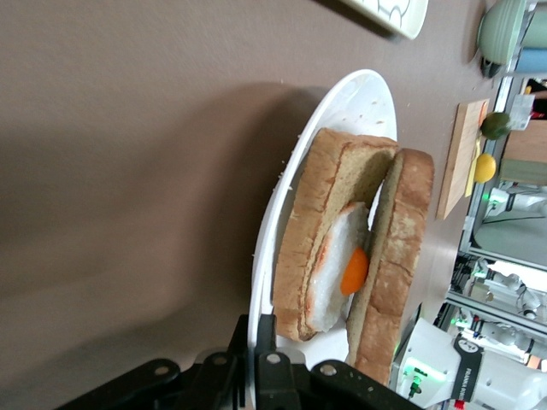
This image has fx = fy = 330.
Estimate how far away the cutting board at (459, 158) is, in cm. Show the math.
Actual size ≈ 25.4 cm
Edges: (444, 218), (474, 101)
Apparent size = √((474 - 444)² + (218 - 101)²) = 121 px
Distance = focal length × actual size / apparent size = 330 × 25.4 / 121 = 69.3 cm
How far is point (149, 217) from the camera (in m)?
0.138
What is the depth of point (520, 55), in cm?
87.7
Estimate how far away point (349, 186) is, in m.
0.182
